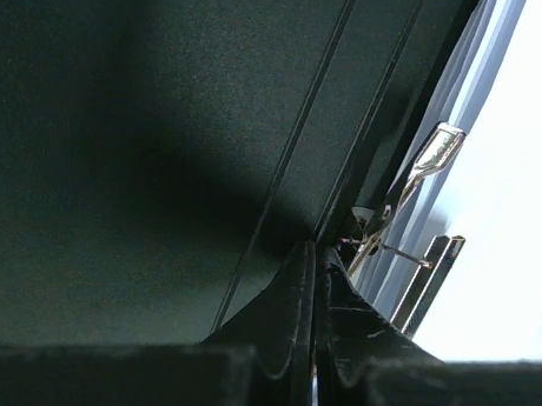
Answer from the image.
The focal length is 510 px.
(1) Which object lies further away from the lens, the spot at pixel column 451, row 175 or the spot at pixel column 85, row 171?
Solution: The spot at pixel column 451, row 175
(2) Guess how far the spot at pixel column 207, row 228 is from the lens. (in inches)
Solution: About 5.2 inches
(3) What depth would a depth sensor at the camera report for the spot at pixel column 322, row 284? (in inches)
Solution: About 4.4 inches
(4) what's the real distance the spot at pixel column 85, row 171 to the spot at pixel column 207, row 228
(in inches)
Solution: About 1.3 inches
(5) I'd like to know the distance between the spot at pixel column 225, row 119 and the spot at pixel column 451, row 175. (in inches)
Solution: About 3.2 inches
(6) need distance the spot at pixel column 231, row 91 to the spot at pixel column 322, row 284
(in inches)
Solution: About 1.9 inches
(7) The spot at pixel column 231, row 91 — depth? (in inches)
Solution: About 4.6 inches
